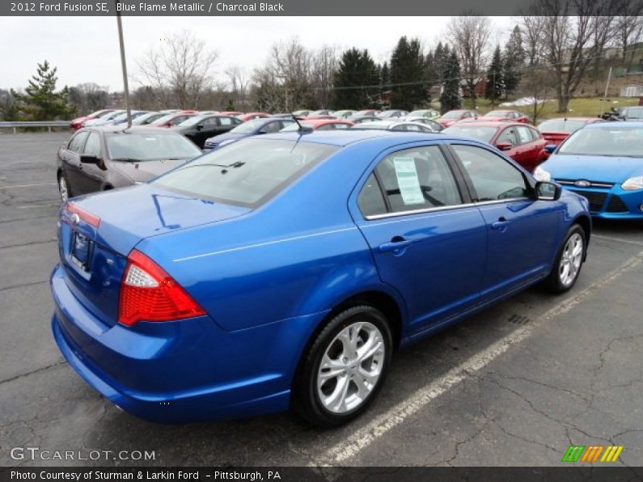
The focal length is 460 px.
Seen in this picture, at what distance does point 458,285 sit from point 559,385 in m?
0.92

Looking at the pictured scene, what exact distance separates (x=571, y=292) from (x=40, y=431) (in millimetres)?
4672

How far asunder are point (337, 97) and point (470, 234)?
5948cm

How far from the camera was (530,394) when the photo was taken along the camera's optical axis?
9.67 ft

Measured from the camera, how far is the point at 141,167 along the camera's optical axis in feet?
20.8

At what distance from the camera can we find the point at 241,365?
82.5 inches

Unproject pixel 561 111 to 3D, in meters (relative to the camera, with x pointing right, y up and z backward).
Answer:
(26.05, 14.08, -49.60)

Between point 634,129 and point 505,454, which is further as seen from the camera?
point 634,129

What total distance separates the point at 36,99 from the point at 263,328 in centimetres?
4725

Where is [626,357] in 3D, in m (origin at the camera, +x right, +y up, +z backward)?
(2.27, -0.87, -3.41)

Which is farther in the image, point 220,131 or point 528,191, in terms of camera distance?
point 220,131

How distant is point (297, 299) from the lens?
2182mm

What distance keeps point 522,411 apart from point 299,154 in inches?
82.0

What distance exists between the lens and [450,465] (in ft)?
7.64

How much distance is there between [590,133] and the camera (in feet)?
27.0

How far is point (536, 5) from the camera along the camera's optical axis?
48.9m

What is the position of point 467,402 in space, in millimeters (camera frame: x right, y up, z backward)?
(910, -1008, -2859)

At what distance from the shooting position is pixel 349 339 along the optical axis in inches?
99.1

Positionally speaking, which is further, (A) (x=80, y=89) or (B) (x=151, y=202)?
(A) (x=80, y=89)

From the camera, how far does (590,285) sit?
4869mm

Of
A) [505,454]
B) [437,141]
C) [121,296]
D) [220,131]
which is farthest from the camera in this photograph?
[220,131]

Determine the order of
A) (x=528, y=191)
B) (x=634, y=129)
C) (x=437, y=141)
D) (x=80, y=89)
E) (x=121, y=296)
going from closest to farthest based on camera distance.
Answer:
1. (x=121, y=296)
2. (x=437, y=141)
3. (x=528, y=191)
4. (x=634, y=129)
5. (x=80, y=89)

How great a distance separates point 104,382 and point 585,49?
59741mm
